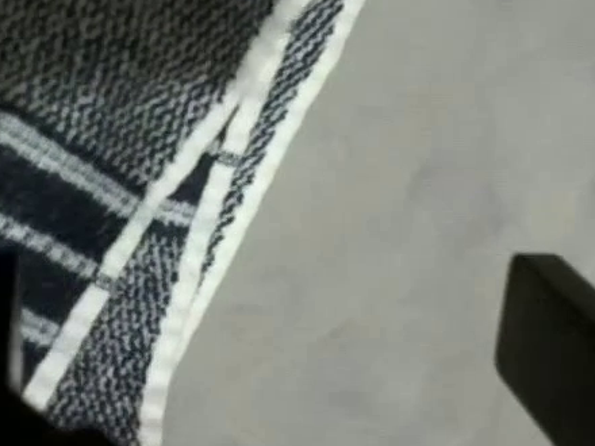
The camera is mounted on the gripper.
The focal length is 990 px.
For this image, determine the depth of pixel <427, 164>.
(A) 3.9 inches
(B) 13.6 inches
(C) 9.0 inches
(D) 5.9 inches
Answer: B
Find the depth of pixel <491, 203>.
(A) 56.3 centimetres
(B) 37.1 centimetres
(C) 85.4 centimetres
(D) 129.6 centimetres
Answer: B
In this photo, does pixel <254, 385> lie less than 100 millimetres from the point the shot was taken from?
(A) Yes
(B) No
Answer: B
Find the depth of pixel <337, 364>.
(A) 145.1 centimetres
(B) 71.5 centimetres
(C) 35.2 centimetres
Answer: C
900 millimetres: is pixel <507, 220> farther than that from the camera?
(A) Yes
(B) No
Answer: B
